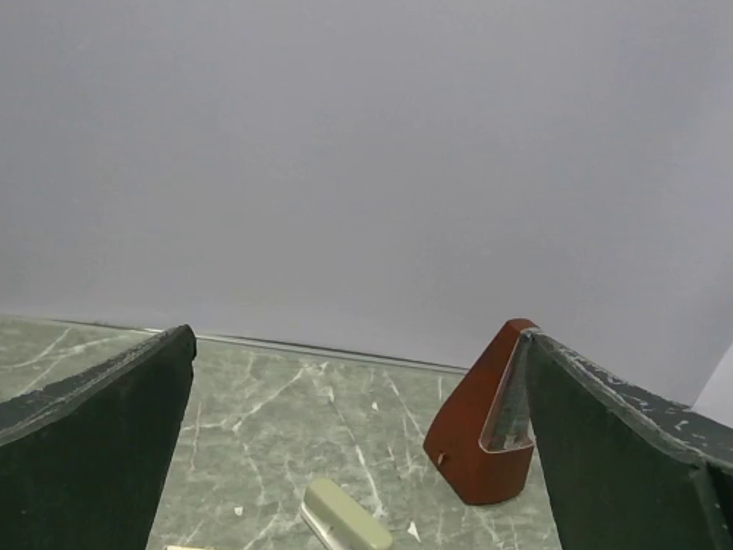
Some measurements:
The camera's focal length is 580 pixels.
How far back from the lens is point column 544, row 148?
The distance between the lens and point column 544, row 148 is 0.777 metres.

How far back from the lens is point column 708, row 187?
The distance between the lens and point column 708, row 187 is 0.849 metres.

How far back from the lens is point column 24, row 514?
The distance between the lens and point column 24, row 514 is 0.080 metres.

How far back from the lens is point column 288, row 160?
The distance between the lens and point column 288, row 160 is 0.720 metres.

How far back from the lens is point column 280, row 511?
The distance between the lens and point column 280, row 511 is 0.558 metres.

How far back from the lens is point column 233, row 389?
The distance between the lens and point column 233, row 389 is 0.703 metres.

